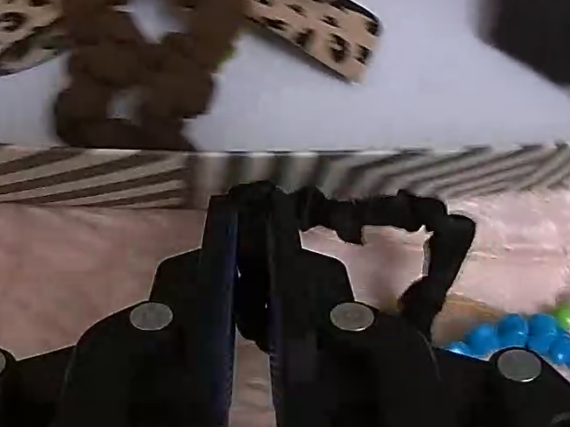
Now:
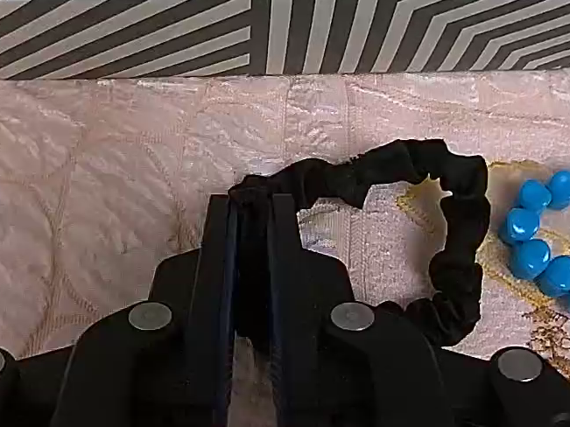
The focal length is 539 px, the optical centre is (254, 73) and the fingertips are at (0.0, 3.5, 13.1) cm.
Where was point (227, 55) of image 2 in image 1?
[159, 197]
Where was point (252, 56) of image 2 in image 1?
[185, 198]
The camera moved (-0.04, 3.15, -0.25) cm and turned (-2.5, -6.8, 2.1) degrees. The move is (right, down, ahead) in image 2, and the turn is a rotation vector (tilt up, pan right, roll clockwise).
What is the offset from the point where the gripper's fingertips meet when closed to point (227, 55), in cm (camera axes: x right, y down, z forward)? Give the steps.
In image 1: (159, 197)
Lens distortion: small
Corrected for the turn = (159, 197) rotated by (2.5, 6.8, -2.1) degrees = (229, 173)
Parallax in y = 173 - 55 = 118 px
Pixels from centre = 173 - 73 = 100 px
Depth = (focal length * move down - pixels from centre * move ahead) / parallax = (539 * 3.15 - 100 * (-0.25)) / 118 = (1697.85 - (-25)) / 118 = 1722.85 / 118 = 14.6 cm
Right of the camera = (x - centre x) * depth / focal length = (227 - 254) * 14.6 / 539 = -0.7 cm
Down from the camera = (y - centre y) * depth / focal length = (55 - 73) * 14.6 / 539 = -0.5 cm
Offset = (right, down, depth) - fingertips = (-0.7, -0.5, 14.6) - (0.0, 3.5, 13.1) = (-0.7, -4.0, 1.5) cm
Between the fingers? no
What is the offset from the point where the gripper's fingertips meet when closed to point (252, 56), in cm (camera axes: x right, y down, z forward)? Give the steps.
In image 1: (185, 198)
Lens distortion: small
Corrected for the turn = (185, 198) rotated by (2.5, 6.8, -2.1) degrees = (254, 174)
Parallax in y = 174 - 56 = 118 px
Pixels from centre = 174 - 73 = 101 px
Depth = (focal length * move down - pixels from centre * move ahead) / parallax = (539 * 3.15 - 101 * (-0.25)) / 118 = (1697.85 - (-25.25)) / 118 = 1723.1 / 118 = 14.6 cm
Right of the camera = (x - centre x) * depth / focal length = (252 - 254) * 14.6 / 539 = -0.1 cm
Down from the camera = (y - centre y) * depth / focal length = (56 - 73) * 14.6 / 539 = -0.5 cm
Offset = (right, down, depth) - fingertips = (-0.1, -0.5, 14.6) - (0.0, 3.5, 13.1) = (-0.1, -4.0, 1.5) cm
Between the fingers? no
